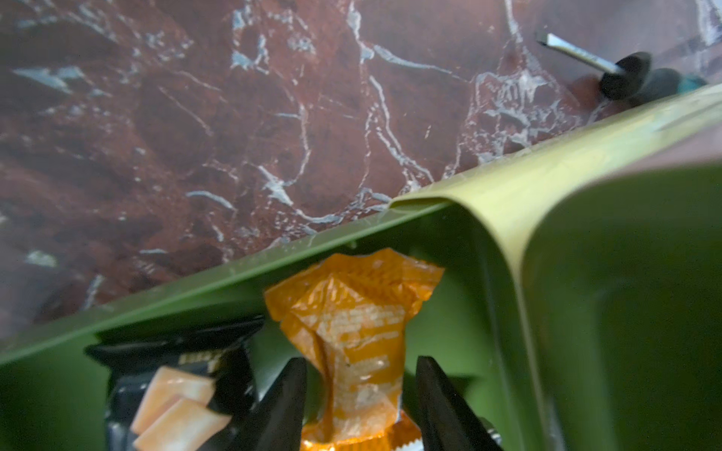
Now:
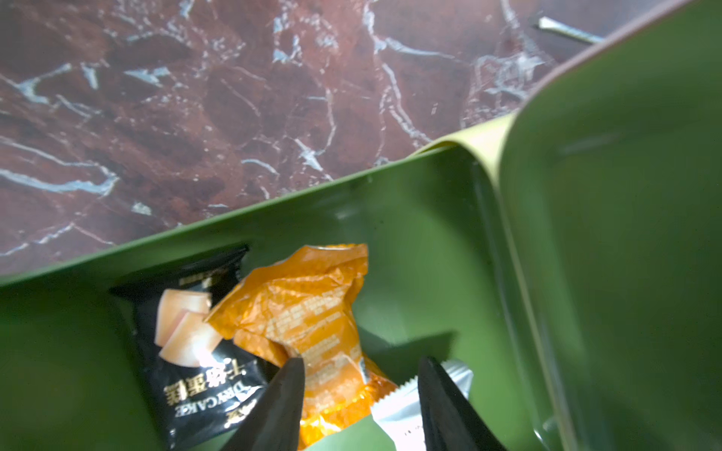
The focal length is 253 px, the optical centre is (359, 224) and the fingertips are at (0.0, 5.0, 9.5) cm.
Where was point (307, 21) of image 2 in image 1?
[277, 17]
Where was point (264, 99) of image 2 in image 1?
[218, 114]
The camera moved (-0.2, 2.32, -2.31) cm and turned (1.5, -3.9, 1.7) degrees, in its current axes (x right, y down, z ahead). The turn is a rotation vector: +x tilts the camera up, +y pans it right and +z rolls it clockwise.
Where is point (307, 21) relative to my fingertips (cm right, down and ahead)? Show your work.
In image 1: (277, 17)
Lens distortion: small
Corrected for the turn = (277, 17) rotated by (-1.5, 3.9, -1.7) degrees = (291, 34)
Disparity in x = 291 - 307 = -16 px
Pixels from centre = 291 - 359 = -68 px
Depth = (focal length * move right - pixels from centre * move ahead) / disparity = (253 * (-0.2) - (-68) * (-2.31)) / (-16) = (-50.6 - 157.08) / (-16) = -207.68 / (-16) = 13.0 cm
Right of the camera: about -2.7 cm
Down from the camera: about -9.8 cm
From the fingertips = (right, down, depth) - fingertips = (-2.7, -9.8, 13.0) - (0.0, 5.0, 9.5) = (-2.7, -14.8, 3.5) cm
Between the fingers? no
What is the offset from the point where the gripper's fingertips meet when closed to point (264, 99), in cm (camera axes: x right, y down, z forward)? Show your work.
In image 1: (218, 114)
Lens distortion: small, but non-square pixels can throw off triangulation
Depth: about 13.0 cm
Right of the camera: about -4.9 cm
Down from the camera: about -6.0 cm
From the fingertips = (right, down, depth) - fingertips = (-4.9, -6.0, 13.0) - (0.0, 5.0, 9.5) = (-4.9, -11.0, 3.5) cm
Between the fingers? no
